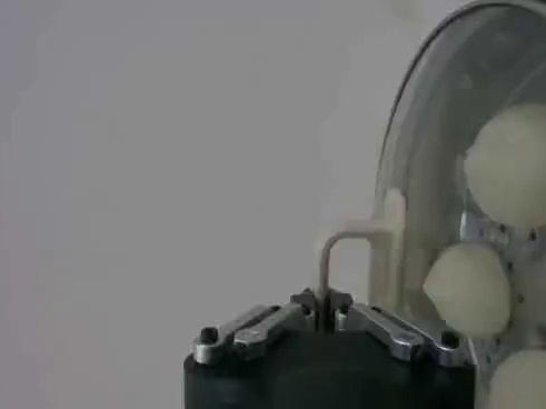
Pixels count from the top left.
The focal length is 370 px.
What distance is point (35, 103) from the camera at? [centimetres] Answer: Depth: 49.3 cm.
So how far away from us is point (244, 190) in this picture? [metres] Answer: Maybe 0.501 m.
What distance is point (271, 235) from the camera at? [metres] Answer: Roughly 0.505 m.
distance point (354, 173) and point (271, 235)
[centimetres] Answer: That's roughly 14.1 cm.
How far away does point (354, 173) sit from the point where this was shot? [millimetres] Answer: Looks like 501 mm.
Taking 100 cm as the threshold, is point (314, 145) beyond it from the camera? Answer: nope
